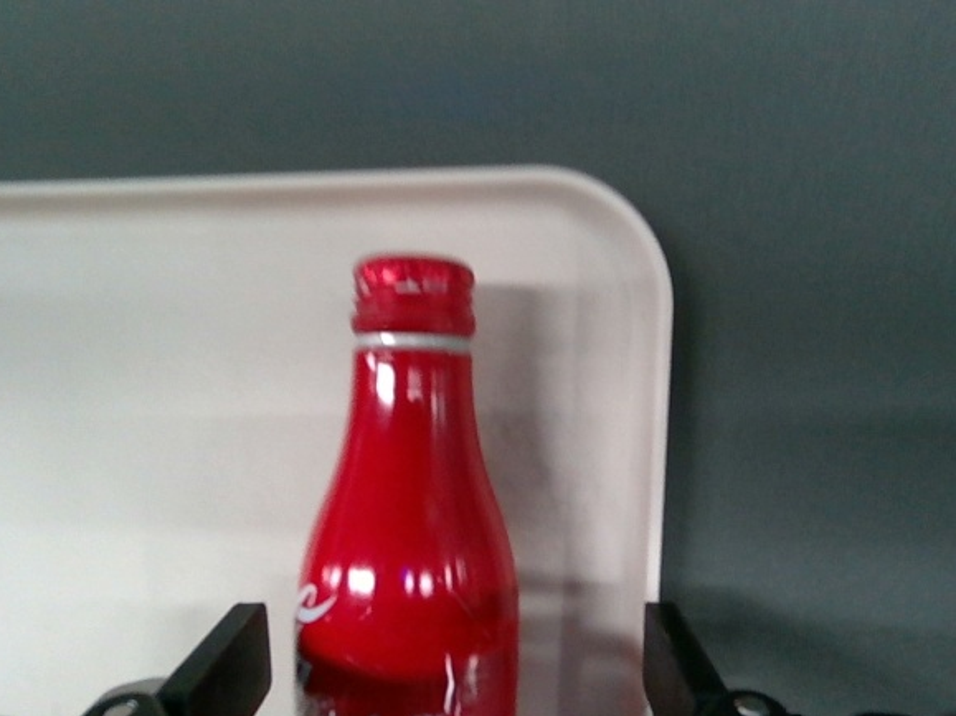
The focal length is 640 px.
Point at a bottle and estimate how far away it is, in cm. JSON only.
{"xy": [407, 622], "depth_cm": 13.8}
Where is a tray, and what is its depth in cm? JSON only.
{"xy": [154, 342], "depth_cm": 20.9}
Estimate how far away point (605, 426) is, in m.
0.182
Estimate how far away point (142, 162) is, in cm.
21.5
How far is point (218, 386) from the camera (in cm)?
20.4
